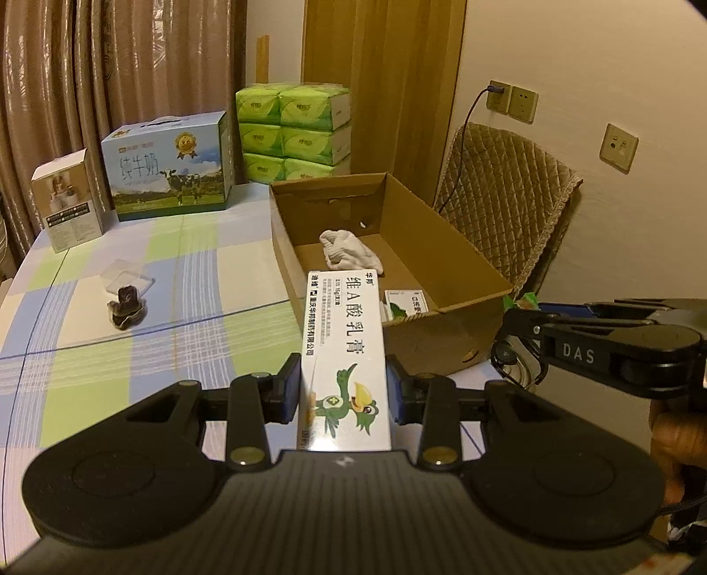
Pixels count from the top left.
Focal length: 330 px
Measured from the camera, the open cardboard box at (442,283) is 0.469 metres away.
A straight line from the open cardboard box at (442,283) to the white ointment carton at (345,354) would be 0.356 metres long.
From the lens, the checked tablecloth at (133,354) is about 0.377 metres away.
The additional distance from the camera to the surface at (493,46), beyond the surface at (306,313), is 0.529 metres.
